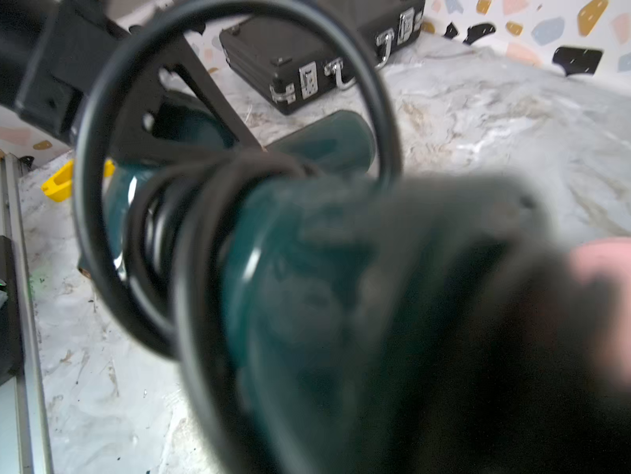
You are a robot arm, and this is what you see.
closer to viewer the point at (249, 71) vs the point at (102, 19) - the point at (102, 19)
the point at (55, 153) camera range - 499 millimetres
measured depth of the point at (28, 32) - 107 millimetres
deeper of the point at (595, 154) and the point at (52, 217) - the point at (52, 217)
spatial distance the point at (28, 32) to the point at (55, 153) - 551 millimetres
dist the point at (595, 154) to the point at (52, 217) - 687 millimetres
